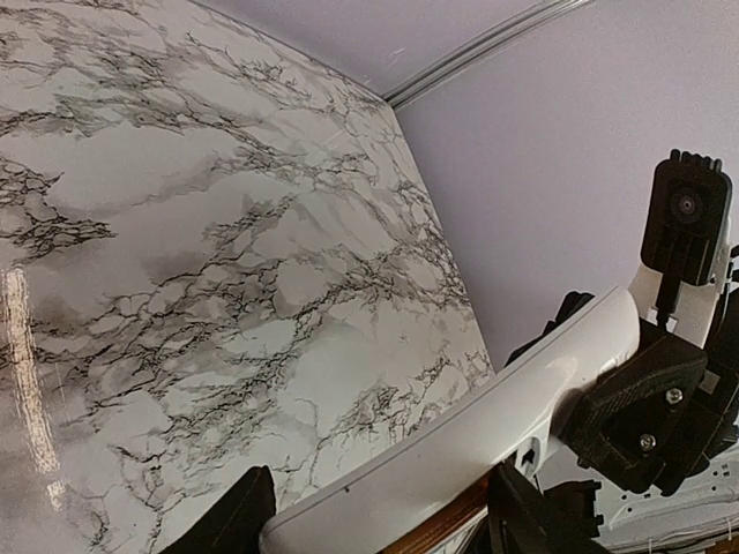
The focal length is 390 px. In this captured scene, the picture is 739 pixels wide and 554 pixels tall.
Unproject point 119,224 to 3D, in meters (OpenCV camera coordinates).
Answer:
(-0.171, -0.040, 0.219)

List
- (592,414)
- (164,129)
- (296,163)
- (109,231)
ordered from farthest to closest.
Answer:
1. (296,163)
2. (164,129)
3. (109,231)
4. (592,414)

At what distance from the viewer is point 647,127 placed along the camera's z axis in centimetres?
51.7

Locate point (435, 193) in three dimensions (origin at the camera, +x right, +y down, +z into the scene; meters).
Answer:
(0.116, -0.179, 0.740)

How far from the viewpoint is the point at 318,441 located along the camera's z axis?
11.49 inches

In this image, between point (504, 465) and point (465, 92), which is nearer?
point (504, 465)

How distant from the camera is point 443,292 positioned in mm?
589

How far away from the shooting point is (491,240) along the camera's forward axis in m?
0.69

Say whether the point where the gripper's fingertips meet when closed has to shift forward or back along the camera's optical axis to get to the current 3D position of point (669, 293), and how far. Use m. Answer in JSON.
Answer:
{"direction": "forward", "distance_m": 0.051}

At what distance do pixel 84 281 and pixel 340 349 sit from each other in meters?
0.23

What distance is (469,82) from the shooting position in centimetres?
68.7

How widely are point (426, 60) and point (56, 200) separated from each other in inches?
27.14

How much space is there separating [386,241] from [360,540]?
440 mm

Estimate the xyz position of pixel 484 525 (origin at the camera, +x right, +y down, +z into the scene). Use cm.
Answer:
(14.3, 31.8, 43.5)

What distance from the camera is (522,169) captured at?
64.6 centimetres

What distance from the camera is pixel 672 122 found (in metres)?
0.49

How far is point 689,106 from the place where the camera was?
1.535ft

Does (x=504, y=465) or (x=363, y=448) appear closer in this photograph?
(x=504, y=465)

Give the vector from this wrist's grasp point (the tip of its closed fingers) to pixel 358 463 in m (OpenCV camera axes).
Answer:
(-0.017, 0.103, 0.224)

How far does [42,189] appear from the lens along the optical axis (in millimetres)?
177

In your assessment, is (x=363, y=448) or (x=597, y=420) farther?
(x=363, y=448)

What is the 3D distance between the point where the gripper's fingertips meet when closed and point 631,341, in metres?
0.09

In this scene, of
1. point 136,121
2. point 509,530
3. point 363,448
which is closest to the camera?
point 509,530

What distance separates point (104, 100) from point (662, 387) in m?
0.38

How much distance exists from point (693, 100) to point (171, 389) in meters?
0.81

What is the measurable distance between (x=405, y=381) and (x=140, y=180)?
32.8 centimetres

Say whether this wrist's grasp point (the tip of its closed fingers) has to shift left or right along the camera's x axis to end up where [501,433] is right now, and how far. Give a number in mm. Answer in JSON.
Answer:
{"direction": "right", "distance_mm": 29}
